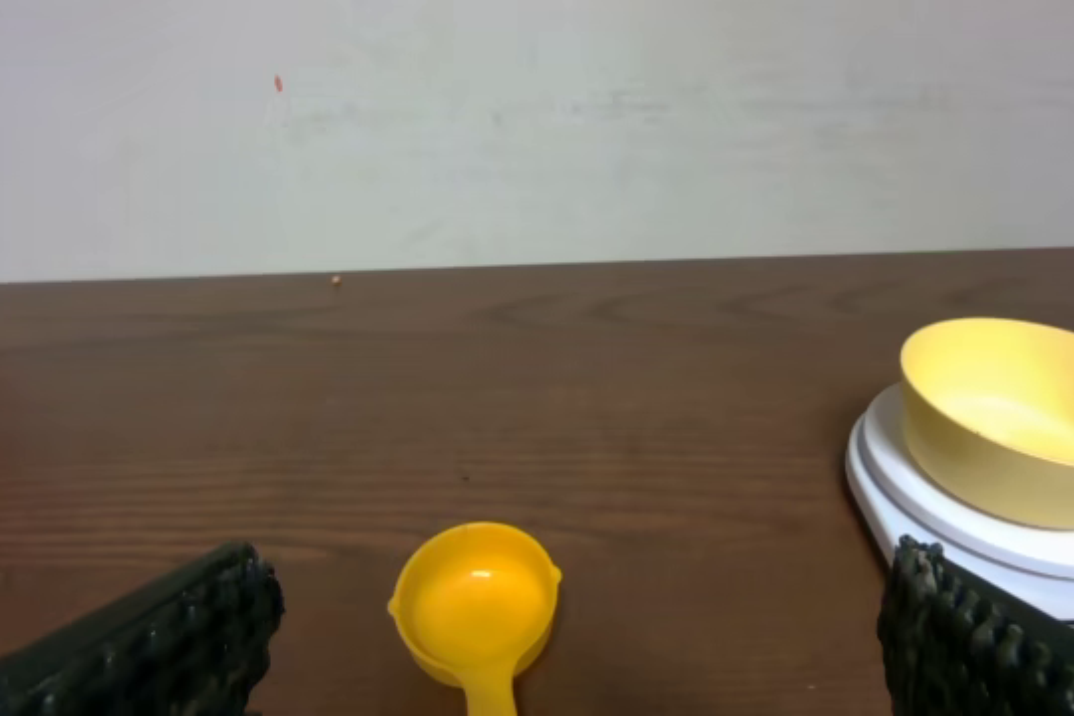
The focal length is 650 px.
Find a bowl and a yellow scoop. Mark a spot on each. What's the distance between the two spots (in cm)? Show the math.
Bowl: pixel (1051, 426), depth ≈ 32.3 cm
Yellow scoop: pixel (476, 587), depth ≈ 28.3 cm
Offset in the image plane ≈ 29.0 cm
Depth offset = 32.3 − 28.3 = 4.0 cm
Total distance = √(offset in the image plane² + depth offset²) = √(29.0² + 4.0²) = 29.3 cm
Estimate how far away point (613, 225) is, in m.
0.592
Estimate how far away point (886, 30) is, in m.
0.524
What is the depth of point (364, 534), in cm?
32.5
